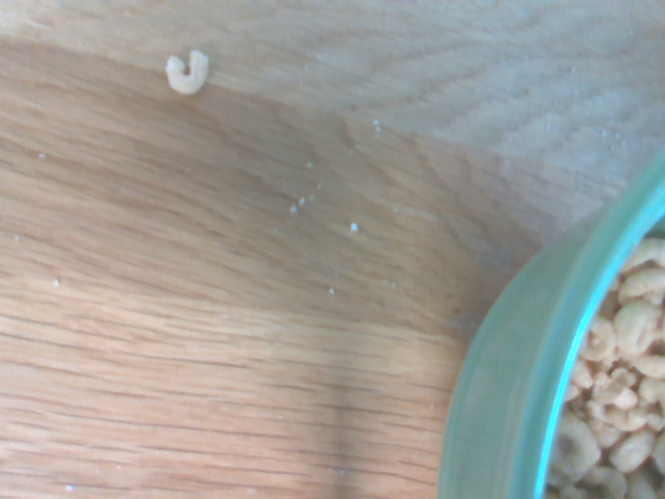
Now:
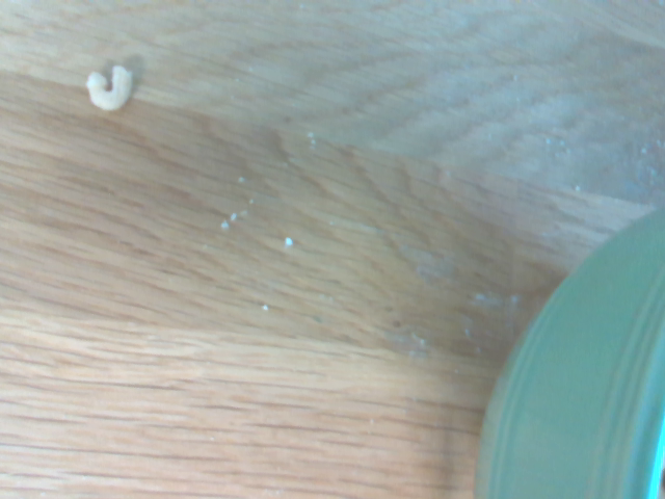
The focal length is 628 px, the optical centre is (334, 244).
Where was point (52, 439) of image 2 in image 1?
[129, 413]
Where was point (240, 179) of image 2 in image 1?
[308, 164]
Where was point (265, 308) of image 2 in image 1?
[331, 291]
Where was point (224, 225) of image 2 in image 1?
[293, 209]
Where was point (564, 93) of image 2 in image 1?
[620, 86]
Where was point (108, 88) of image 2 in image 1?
[186, 73]
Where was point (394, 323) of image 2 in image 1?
[454, 310]
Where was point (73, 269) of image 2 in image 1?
[150, 249]
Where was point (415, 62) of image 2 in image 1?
[477, 53]
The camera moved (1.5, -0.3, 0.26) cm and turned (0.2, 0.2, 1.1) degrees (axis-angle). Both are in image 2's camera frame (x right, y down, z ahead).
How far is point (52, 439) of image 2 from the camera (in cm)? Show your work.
Match in image 1: (129, 413)
Lens distortion: small
With the camera's turn undone = (129, 413) rotated by (-0.2, -0.2, -1.1) degrees = (130, 419)
Parallax in x = 130 - 52 = 78 px
Pixels from centre = 130 - 334 = -204 px
Depth = (focal length * move right - pixels from centre * move ahead) / parallax = (628 * 1.5 - (-204) * 0.26) / 78 = (942 - (-53.04)) / 78 = 995.04 / 78 = 12.8 cm
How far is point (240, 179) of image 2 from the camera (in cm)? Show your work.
Match in image 1: (308, 164)
Lens distortion: small
With the camera's turn undone = (308, 164) rotated by (-0.2, -0.2, -1.1) degrees = (304, 167)
Parallax in x = 304 - 240 = 64 px
Pixels from centre = 304 - 334 = -30 px
Depth = (focal length * move right - pixels from centre * move ahead) / parallax = (628 * 1.5 - (-30) * 0.26) / 64 = (942 - (-7.8)) / 64 = 949.8 / 64 = 14.8 cm
